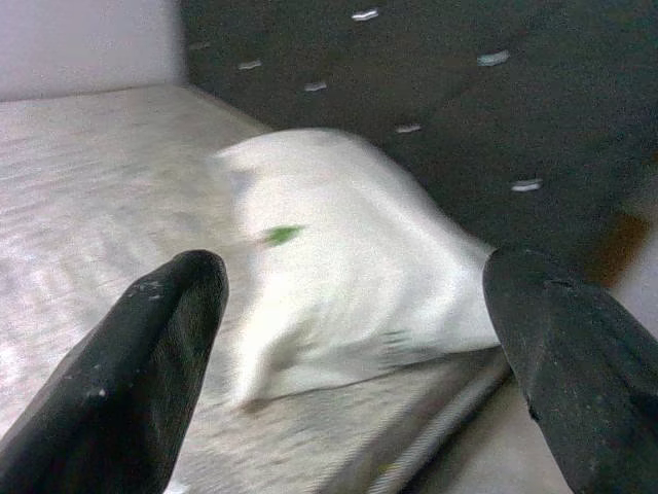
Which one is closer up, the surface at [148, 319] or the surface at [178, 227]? The surface at [148, 319].
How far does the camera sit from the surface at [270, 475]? 43.2 centimetres.
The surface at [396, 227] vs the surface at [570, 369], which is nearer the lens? The surface at [570, 369].
